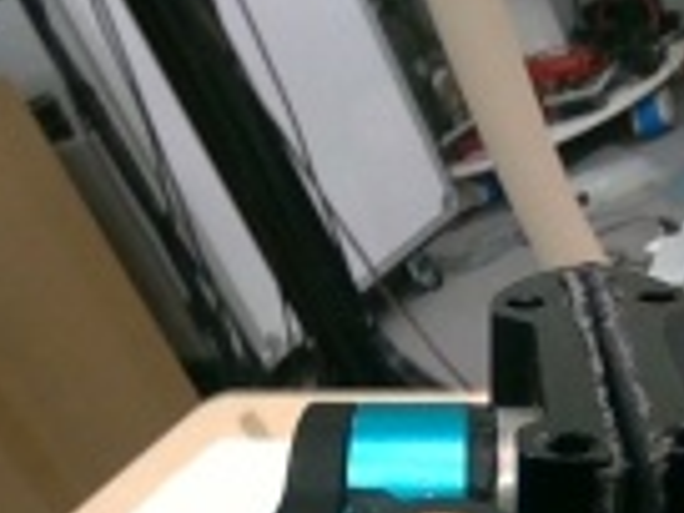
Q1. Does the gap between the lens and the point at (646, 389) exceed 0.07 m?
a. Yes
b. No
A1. a

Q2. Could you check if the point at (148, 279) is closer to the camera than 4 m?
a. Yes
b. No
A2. a

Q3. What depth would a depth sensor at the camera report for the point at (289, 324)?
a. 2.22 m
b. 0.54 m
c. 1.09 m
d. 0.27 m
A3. a

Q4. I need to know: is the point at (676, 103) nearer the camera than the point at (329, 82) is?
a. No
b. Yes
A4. a

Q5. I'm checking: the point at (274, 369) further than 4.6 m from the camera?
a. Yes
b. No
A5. b

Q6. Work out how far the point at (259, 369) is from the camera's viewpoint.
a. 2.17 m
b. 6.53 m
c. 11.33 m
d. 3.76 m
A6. a

